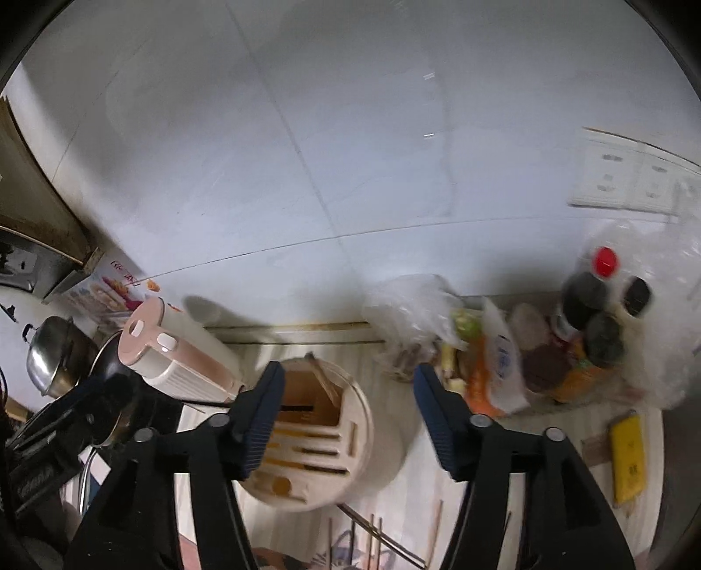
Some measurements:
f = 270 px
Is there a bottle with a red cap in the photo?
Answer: Yes, there is.
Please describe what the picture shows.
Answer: A two-jawed gripper is positioned above a cluttered kitchen counter holding a slotted round container, a pink and white appliance, scattered sticks, plastic bags and several bottles against a pale tiled wall.
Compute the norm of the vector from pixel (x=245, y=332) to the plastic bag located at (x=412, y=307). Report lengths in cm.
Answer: 36.7cm.
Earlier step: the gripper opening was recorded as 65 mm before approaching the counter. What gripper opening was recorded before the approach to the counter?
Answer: 65 mm.
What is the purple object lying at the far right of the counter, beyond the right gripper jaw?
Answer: The object there is yellow, not purple.
